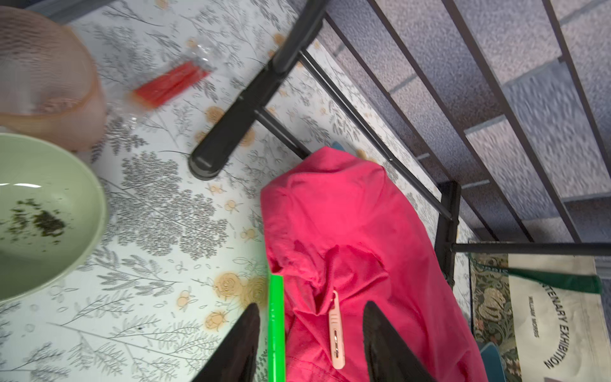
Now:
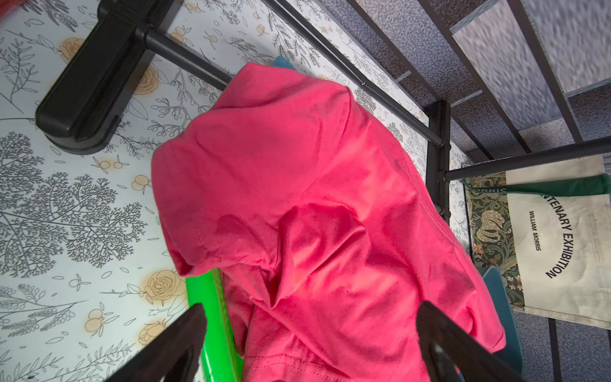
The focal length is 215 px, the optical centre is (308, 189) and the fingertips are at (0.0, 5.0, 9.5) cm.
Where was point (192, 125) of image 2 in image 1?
[288, 179]
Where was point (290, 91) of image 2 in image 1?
[347, 166]
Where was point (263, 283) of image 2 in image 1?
[311, 295]
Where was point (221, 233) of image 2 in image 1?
[296, 251]
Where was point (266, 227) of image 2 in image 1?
[317, 255]
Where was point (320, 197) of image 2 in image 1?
[357, 242]
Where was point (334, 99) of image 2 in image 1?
[374, 173]
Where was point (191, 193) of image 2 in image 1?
[283, 221]
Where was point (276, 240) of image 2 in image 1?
[323, 266]
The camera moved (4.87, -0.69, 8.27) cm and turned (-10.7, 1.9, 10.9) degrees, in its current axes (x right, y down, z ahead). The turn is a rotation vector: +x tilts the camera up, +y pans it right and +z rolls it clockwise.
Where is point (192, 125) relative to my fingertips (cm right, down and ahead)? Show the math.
Match in image 1: (288, 179)
Lens distortion: small
Corrected for the turn = (288, 179) rotated by (10.7, -1.9, -10.9) degrees = (275, 143)
Disparity in x = 275 - 192 = 83 px
Pixels from centre = 275 - 308 = -33 px
Depth = (focal length * move right - pixels from centre * move ahead) / disparity = (215 * 4.87 - (-33) * 8.27) / 83 = (1047.05 - (-272.91)) / 83 = 1319.96 / 83 = 15.9 cm
Right of the camera ~ -8.6 cm
Down from the camera ~ -4.4 cm
From the fingertips = (right, down, depth) - fingertips = (-8.6, -4.4, 15.9) - (0.0, 5.0, 9.5) = (-8.6, -9.4, 6.4) cm
Between the fingers? no
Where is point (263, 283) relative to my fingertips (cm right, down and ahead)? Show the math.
Match in image 1: (311, 295)
Lens distortion: small
Corrected for the turn = (311, 295) rotated by (10.7, -1.9, -10.9) degrees = (319, 247)
Disparity in x = 319 - 263 = 56 px
Pixels from centre = 319 - 308 = 11 px
Depth = (focal length * move right - pixels from centre * move ahead) / disparity = (215 * 4.87 - 11 * 8.27) / 56 = (1047.05 - 90.97) / 56 = 956.08 / 56 = 17.1 cm
Right of the camera ~ -3.6 cm
Down from the camera ~ 7.0 cm
From the fingertips = (right, down, depth) - fingertips = (-3.6, 7.0, 17.1) - (0.0, 5.0, 9.5) = (-3.6, 2.0, 7.6) cm
Between the fingers? no
